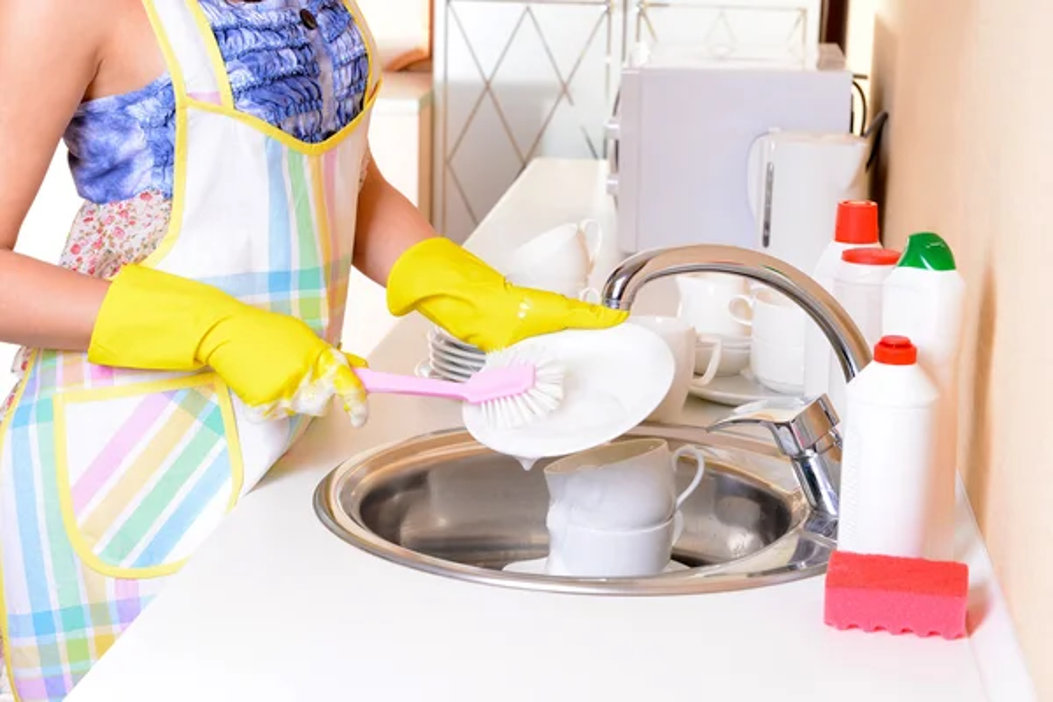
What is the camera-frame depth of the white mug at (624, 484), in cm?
275.7
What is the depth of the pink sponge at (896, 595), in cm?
239.5
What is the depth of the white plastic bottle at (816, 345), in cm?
303.2
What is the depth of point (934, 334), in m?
2.522
